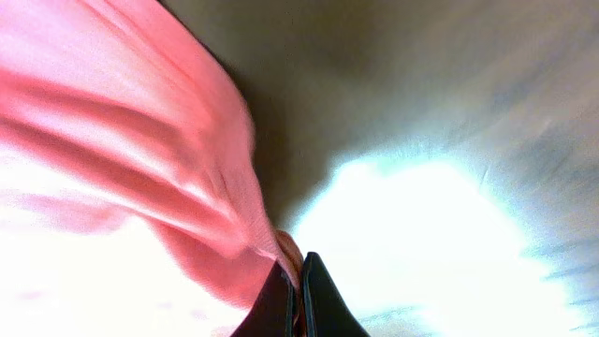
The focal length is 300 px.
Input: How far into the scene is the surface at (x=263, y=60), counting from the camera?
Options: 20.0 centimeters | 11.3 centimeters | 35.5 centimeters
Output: 11.3 centimeters
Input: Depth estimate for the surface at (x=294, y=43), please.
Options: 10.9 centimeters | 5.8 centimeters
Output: 10.9 centimeters
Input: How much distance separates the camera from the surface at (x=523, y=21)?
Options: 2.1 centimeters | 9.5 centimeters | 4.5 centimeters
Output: 9.5 centimeters
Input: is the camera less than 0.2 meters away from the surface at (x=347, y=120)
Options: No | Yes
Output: Yes
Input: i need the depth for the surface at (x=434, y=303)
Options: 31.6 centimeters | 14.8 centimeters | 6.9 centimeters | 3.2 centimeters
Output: 14.8 centimeters
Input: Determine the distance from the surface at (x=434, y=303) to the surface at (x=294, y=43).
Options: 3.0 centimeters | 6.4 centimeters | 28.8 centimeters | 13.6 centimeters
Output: 13.6 centimeters
